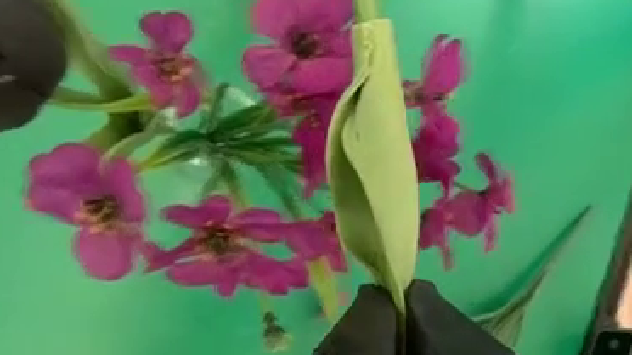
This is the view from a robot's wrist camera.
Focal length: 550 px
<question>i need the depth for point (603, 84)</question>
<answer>approx. 55 cm</answer>
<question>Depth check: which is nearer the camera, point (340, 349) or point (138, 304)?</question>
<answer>point (340, 349)</answer>
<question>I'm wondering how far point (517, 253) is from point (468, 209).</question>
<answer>approx. 32 cm</answer>
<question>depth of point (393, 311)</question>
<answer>approx. 9 cm</answer>
